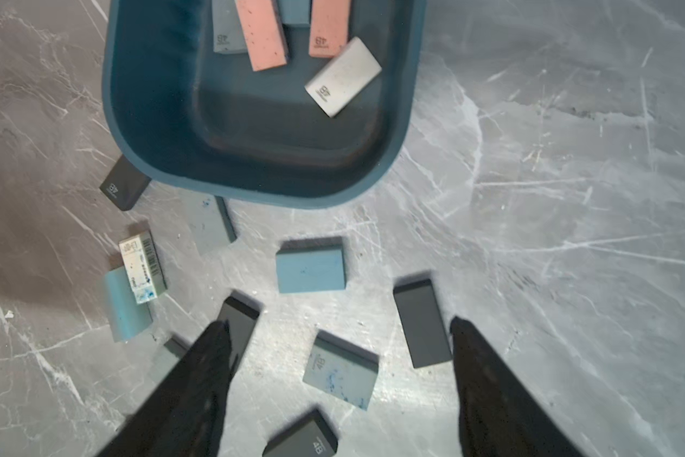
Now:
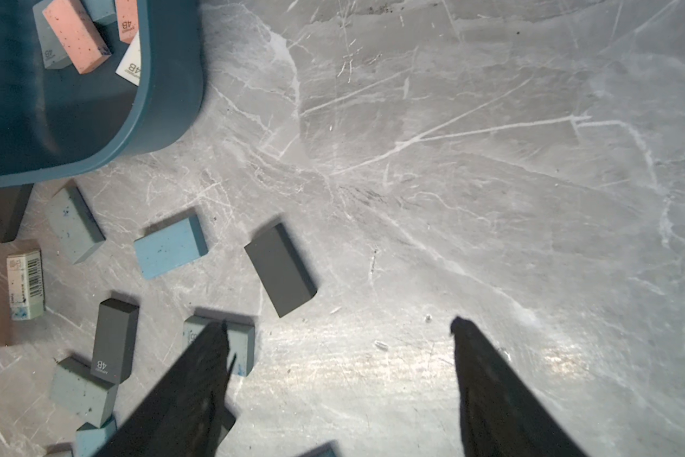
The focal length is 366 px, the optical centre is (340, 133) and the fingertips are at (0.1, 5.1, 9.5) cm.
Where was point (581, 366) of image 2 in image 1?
out of view
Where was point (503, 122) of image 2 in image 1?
[671, 256]
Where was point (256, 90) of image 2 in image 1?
[435, 147]
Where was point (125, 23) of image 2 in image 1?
[319, 39]
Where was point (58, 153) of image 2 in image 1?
[211, 143]
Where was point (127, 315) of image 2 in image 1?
[252, 321]
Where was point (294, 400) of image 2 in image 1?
[402, 440]
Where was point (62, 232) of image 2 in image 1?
[197, 222]
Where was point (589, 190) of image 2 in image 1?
out of view
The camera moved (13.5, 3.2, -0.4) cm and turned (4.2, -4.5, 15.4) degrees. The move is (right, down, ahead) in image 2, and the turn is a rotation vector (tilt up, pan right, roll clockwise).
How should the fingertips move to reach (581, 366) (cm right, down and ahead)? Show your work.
Same point in image 1: out of view, so can't triangulate
Depth: about 18.6 cm
Right of the camera: about 12.3 cm
Down from the camera: about 11.1 cm
From the fingertips = (right, down, depth) - fingertips = (12.3, 11.1, 18.6) - (0.1, 5.1, 9.5) = (12.2, 6.0, 9.1) cm
Is that point where the fingertips would close? no
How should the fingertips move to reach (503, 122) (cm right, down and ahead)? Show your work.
Same point in image 1: (671, 256)
Lens distortion: small
Corrected for the turn = (671, 256) rotated by (-4.2, 4.5, -15.4) degrees = (762, 191)
Disparity in x = 762 - 503 = 259 px
Pixels from centre = 762 - 340 = 422 px
Depth = (focal length * move right - pixels from centre * move ahead) / disparity = (366 * 13.5 - 422 * (-0.4)) / 259 = (4941 - (-168.8)) / 259 = 5109.8 / 259 = 19.7 cm
Right of the camera = (x - centre x) * depth / focal length = (503 - 340) * 19.7 / 366 = 8.8 cm
Down from the camera = (y - centre y) * depth / focal length = (122 - 133) * 19.7 / 366 = -0.6 cm
From the fingertips = (right, down, depth) - fingertips = (8.8, -0.6, 19.7) - (0.1, 5.1, 9.5) = (8.7, -5.7, 10.2) cm
Is that point where the fingertips would close? no
